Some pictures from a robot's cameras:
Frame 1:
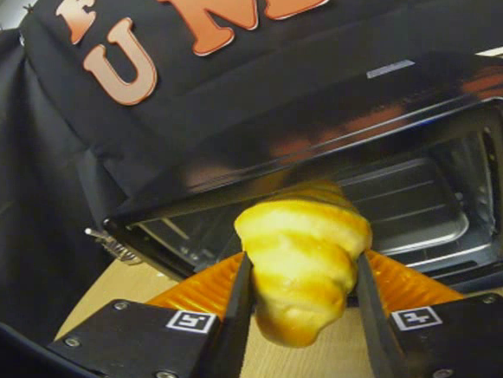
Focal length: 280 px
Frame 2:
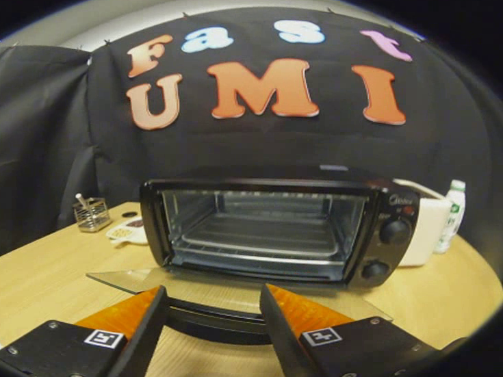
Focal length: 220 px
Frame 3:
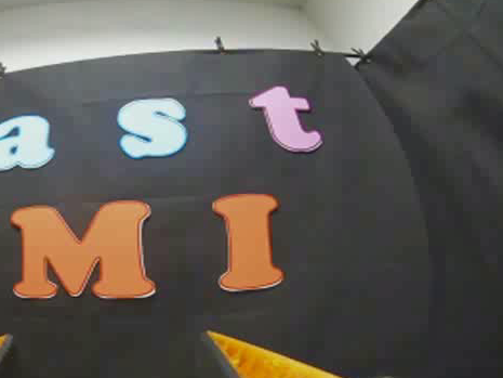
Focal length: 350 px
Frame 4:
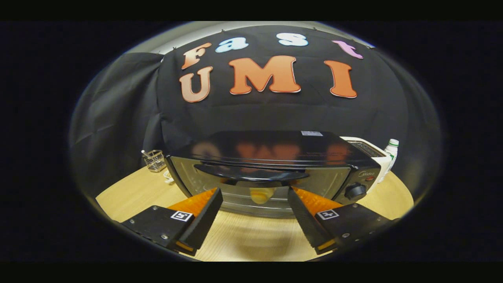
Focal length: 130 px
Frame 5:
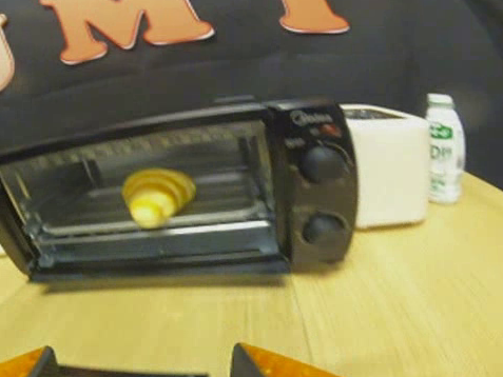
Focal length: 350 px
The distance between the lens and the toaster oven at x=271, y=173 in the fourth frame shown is 0.140 m.
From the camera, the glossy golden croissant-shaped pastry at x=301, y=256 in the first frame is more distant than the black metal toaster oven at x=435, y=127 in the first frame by 0.032 m.
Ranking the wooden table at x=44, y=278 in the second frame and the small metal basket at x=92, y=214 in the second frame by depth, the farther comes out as the small metal basket.
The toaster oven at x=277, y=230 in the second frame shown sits 0.367 m from the camera.
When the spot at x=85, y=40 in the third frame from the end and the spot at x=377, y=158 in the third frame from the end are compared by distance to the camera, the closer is the spot at x=377, y=158 in the third frame from the end.
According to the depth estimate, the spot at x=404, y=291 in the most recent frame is 0.275 m from the camera.
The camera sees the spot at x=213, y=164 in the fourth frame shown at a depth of 0.161 m.
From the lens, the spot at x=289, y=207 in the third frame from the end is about 0.999 m away.
